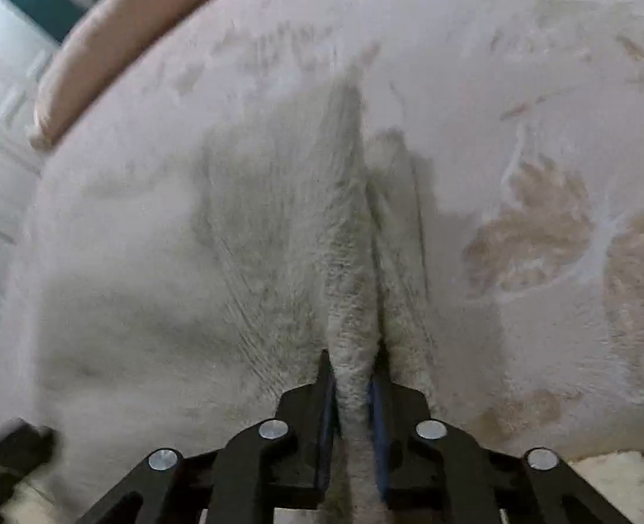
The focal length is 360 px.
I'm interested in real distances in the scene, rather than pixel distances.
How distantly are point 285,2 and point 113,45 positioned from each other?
0.575 m

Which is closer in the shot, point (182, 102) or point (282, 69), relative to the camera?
point (282, 69)

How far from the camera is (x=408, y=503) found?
61 mm

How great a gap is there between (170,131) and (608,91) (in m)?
0.411

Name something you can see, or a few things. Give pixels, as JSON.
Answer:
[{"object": "fluffy cream rug", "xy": [642, 508]}]

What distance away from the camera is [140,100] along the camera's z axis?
1.653 ft

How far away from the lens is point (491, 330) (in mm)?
135

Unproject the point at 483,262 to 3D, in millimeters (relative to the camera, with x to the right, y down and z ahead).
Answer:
(71, 0, 148)

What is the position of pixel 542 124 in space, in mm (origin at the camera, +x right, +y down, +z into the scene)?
(116, -75, 158)

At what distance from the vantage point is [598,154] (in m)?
0.135

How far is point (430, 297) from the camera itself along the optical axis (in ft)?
0.509

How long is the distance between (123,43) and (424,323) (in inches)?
36.79

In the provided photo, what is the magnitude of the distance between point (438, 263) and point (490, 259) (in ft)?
0.080

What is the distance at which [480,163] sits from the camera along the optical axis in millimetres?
169

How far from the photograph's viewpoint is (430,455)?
67mm

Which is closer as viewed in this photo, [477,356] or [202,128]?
[477,356]

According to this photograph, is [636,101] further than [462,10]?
No

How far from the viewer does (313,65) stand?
281 millimetres
